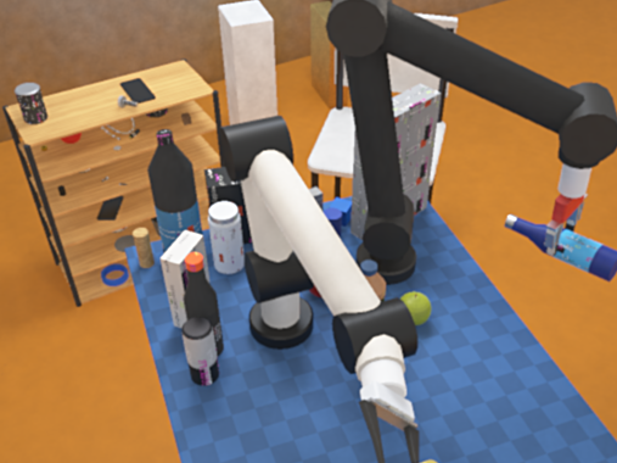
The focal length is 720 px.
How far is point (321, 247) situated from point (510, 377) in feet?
1.505

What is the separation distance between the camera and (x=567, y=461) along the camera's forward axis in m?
1.176

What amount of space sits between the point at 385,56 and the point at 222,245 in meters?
0.504

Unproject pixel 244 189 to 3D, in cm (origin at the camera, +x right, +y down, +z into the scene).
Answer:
(-11.2, -7.2, 126.1)

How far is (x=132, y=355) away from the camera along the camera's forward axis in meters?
2.468

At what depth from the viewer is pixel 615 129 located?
1191 millimetres

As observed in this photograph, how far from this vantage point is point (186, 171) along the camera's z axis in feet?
4.633

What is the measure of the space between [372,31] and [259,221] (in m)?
0.364

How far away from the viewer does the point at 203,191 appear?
2713 mm

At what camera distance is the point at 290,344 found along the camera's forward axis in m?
1.361

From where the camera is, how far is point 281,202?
46.51 inches

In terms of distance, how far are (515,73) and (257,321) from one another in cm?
63.8

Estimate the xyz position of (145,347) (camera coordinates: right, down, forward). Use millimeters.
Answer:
(-566, 403, 2492)

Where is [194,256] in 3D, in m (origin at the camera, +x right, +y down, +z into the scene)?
(-0.195, 0.043, 1.232)

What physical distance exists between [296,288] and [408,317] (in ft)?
0.889

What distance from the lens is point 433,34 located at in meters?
1.188

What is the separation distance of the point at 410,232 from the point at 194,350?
49.1 cm

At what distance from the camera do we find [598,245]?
1378 millimetres
